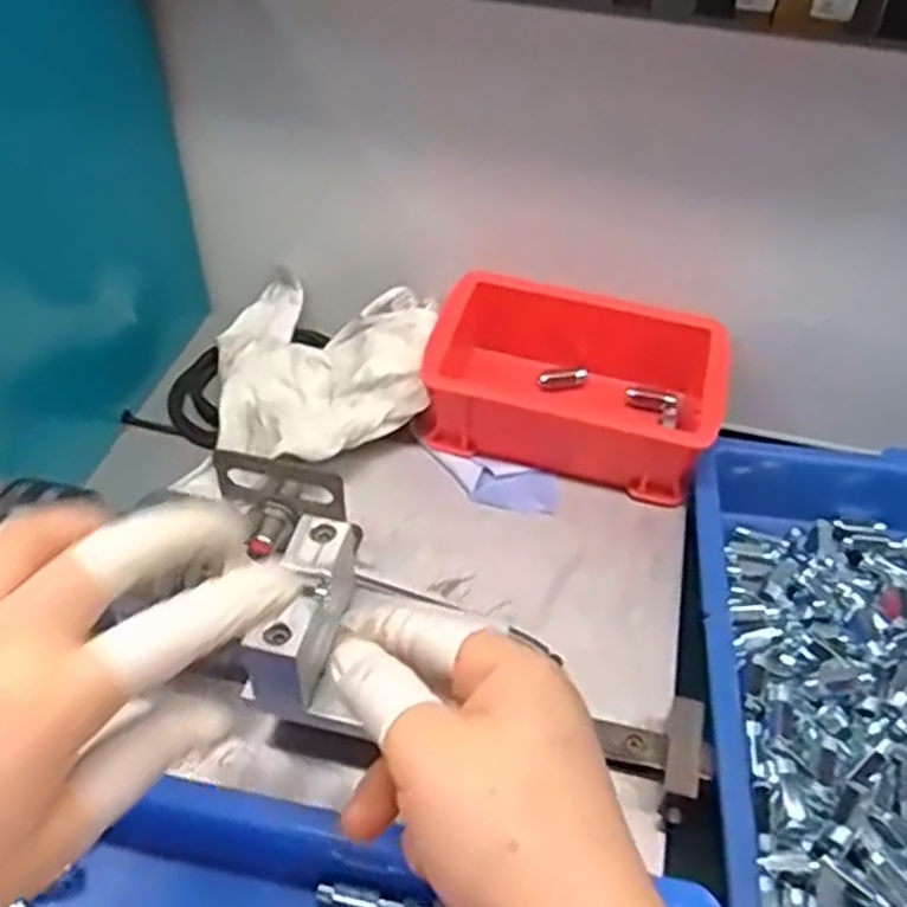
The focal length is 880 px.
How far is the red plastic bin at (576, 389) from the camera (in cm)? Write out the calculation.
Endpoints: (424, 358), (724, 418)
Real size ≈ 16.6 cm
Apparent size = √((724 - 424)² + (418 - 358)²) = 306 px
Depth = focal length · real size / apparent size = 880 · 16.6 / 306 = 47.7 cm
